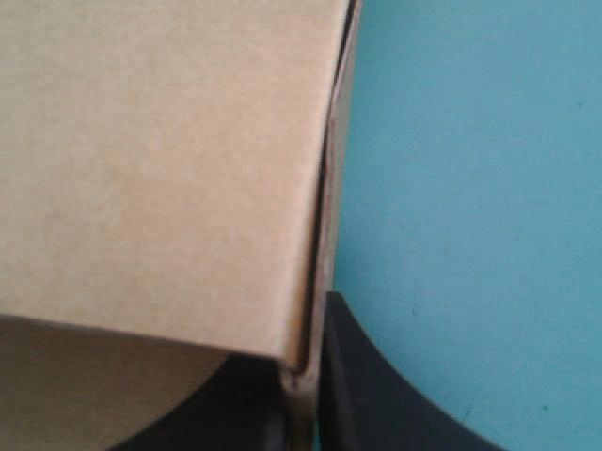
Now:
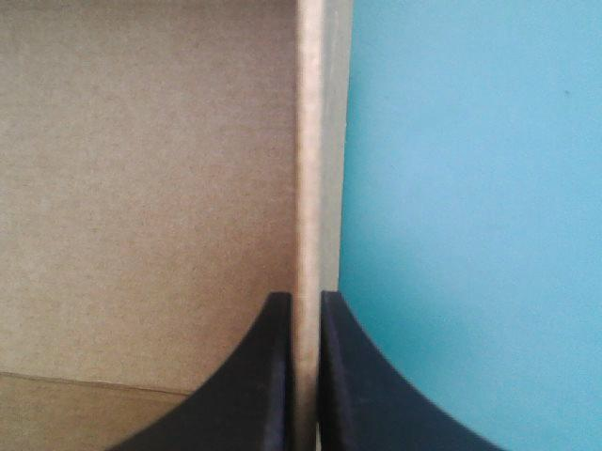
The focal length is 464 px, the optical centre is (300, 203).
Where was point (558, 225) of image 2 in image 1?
[588, 193]
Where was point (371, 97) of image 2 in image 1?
[434, 106]
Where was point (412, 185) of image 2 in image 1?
[472, 167]
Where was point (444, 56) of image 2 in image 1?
[488, 76]
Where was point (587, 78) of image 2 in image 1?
[596, 88]
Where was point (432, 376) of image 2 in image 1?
[501, 311]
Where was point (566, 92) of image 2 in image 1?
[582, 98]
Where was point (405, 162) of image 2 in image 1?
[465, 151]
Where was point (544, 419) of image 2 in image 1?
[595, 341]
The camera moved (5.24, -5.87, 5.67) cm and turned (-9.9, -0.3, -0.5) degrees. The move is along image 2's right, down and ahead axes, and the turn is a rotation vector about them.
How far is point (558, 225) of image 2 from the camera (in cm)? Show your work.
In image 1: (588, 193)
Lens distortion: small
Without the rotation = (588, 193) rotated by (9.9, 0.3, 0.5) degrees = (597, 114)
Disparity in y = 114 − 225 = -111 px
Pixels from centre = 114 − 203 = -89 px
Depth = (focal length × move down − pixels from centre × move ahead) / disparity = (464 × (-5.87) − (-89) × 5.67) / (-111) = (-2723.68 − (-504.63)) / (-111) = -2219.05 / (-111) = 20.0 cm
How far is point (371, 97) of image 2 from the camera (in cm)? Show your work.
In image 1: (434, 106)
Lens distortion: small
Without the rotation = (434, 106) rotated by (9.9, 0.3, 0.5) degrees = (445, 19)
Disparity in y = 19 − 97 = -78 px
Pixels from centre = 19 − 203 = -184 px
Depth = (focal length × move down − pixels from centre × move ahead) / disparity = (464 × (-5.87) − (-184) × 5.67) / (-78) = (-2723.68 − (-1043.28)) / (-78) = -1680.4 / (-78) = 21.5 cm
